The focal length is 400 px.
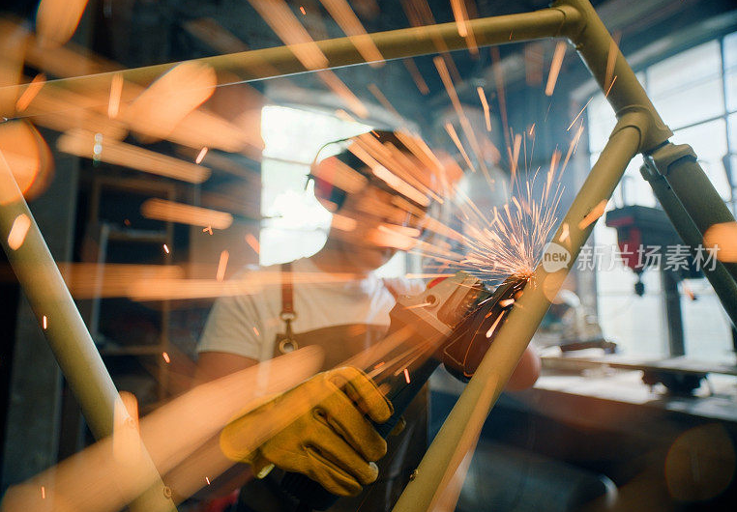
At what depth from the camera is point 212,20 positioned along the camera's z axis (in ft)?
9.16

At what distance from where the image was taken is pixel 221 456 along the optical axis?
2.57 feet

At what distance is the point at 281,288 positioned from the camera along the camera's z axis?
0.98 metres

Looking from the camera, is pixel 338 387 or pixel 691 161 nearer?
pixel 338 387

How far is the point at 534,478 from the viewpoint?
1.29m

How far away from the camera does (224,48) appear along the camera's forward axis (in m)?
2.79

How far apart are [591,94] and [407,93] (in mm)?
1667

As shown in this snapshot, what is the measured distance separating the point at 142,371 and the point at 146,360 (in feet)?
0.18

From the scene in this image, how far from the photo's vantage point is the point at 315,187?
1.07 m

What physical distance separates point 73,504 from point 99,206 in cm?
139

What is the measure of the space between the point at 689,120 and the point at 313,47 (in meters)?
2.95

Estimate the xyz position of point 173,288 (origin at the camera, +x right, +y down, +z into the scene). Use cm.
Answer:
(-112, 19, 231)

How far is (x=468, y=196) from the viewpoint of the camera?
3.74 meters

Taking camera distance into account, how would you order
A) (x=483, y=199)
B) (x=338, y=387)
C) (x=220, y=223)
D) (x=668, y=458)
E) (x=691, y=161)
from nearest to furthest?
1. (x=338, y=387)
2. (x=691, y=161)
3. (x=668, y=458)
4. (x=220, y=223)
5. (x=483, y=199)

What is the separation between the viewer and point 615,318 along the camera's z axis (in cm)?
289

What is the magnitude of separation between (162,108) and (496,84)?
3.68 meters

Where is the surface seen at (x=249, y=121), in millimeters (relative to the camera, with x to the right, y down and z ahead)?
(-885, -1000, 2969)

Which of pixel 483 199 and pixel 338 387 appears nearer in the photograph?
pixel 338 387

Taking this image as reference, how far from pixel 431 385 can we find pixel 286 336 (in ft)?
4.97

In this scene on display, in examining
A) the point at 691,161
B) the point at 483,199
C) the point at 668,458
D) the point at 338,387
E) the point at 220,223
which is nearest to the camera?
the point at 338,387

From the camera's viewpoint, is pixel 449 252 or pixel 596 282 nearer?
pixel 596 282

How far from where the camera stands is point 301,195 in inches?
136

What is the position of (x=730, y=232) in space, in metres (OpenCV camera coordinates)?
(0.41, -0.03, 0.45)
